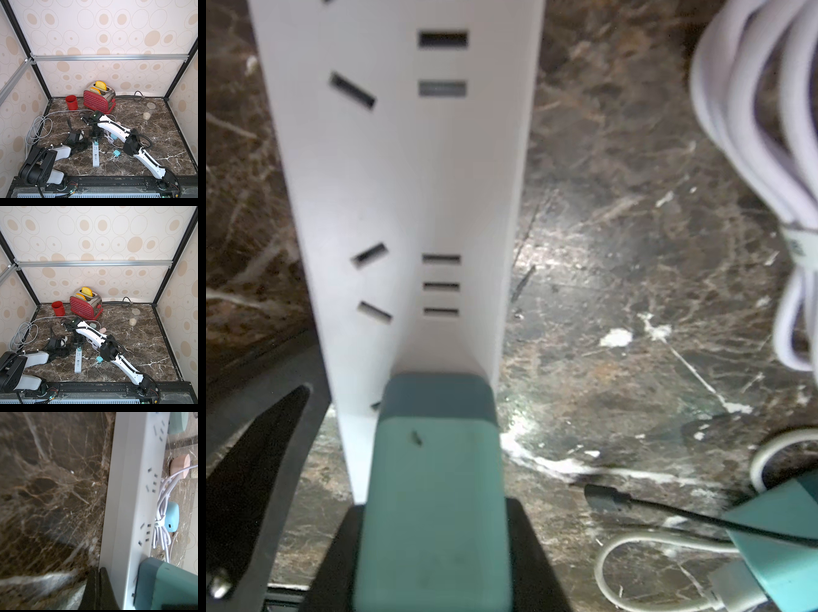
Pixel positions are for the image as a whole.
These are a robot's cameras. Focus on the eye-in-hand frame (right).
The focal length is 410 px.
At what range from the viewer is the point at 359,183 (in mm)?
68

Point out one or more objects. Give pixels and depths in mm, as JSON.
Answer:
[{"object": "teal plug", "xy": [432, 464], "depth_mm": 78}, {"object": "power strip", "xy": [395, 147], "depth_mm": 65}]

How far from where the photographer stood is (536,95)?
9.3 centimetres

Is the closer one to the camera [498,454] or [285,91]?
[285,91]

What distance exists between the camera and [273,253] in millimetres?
108

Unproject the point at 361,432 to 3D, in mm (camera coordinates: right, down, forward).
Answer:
(-41, 32, 107)

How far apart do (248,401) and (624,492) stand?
16.0 cm

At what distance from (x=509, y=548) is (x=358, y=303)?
5.3 cm

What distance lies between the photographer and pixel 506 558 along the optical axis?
7.1 cm

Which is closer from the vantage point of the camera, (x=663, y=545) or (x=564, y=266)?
(x=564, y=266)

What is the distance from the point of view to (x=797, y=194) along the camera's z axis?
3.86 inches

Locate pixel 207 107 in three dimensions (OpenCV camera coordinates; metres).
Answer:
(-0.072, -0.044, 0.084)

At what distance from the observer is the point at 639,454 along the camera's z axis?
7.00 inches

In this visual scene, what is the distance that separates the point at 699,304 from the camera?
13.4 cm

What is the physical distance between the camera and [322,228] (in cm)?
7.2

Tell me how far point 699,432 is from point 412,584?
0.135 meters
